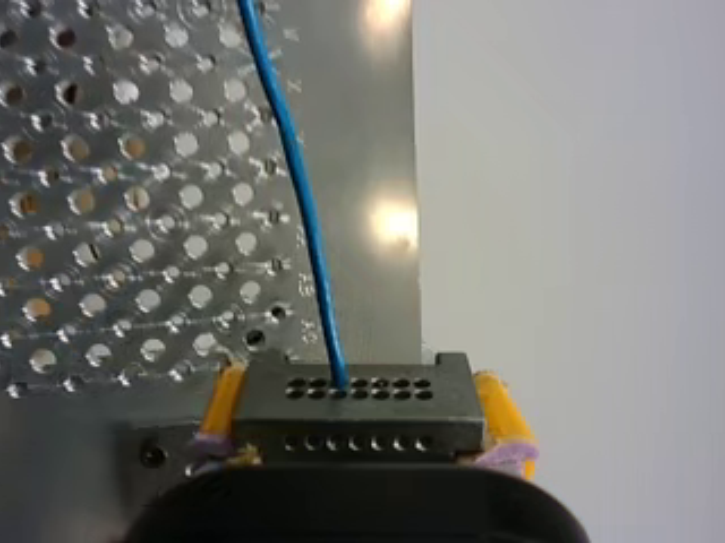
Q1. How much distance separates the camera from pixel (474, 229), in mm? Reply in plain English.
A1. Pixel (474, 229) sits 323mm from the camera.

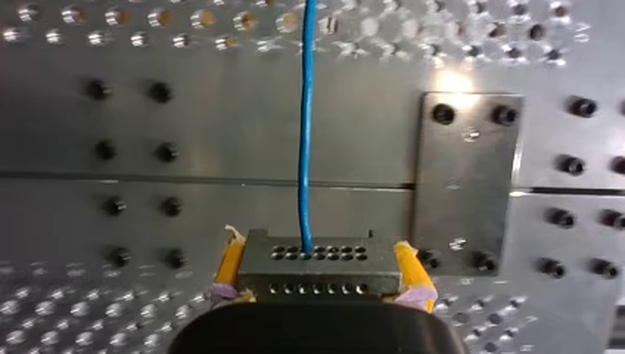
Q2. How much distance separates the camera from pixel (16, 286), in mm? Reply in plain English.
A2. Pixel (16, 286) sits 250mm from the camera.

